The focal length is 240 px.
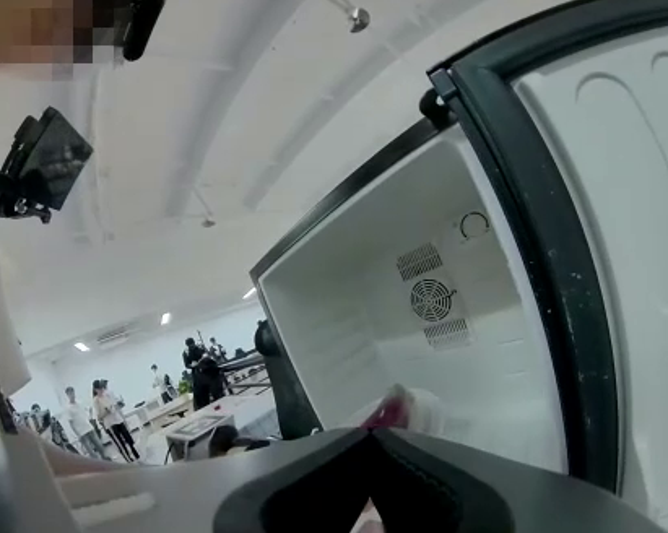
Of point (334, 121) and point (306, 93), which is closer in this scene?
point (306, 93)

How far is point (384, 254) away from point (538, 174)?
392mm

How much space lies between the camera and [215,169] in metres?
3.603

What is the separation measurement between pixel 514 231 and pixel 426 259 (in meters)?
0.318

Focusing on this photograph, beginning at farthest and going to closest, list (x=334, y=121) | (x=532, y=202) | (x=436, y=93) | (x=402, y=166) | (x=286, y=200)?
(x=286, y=200), (x=334, y=121), (x=402, y=166), (x=436, y=93), (x=532, y=202)

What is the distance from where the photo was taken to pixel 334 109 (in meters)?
3.364

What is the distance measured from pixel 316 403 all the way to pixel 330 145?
4.278m

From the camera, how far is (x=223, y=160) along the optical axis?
350.5cm

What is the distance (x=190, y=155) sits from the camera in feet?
10.347

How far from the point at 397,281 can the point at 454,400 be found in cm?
28.7

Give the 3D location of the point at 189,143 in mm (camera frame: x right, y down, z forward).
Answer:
(-1888, -1627, 2980)

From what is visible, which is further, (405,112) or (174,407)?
(405,112)

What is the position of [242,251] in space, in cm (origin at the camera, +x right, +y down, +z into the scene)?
(-173.0, -31.8, 470.1)

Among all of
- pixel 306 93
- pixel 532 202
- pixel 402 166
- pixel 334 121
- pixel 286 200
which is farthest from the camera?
pixel 286 200

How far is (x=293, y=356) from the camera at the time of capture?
1.410ft

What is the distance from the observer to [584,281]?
0.097m

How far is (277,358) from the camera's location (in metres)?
1.134

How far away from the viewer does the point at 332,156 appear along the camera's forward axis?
14.077 feet

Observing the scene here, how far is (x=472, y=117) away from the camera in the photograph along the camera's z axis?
0.137 meters

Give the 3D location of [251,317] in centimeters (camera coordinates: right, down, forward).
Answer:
(-167.8, 98.4, 482.2)

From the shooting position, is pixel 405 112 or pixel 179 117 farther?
pixel 405 112

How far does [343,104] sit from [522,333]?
12.646 feet

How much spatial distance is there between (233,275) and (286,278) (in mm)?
4496
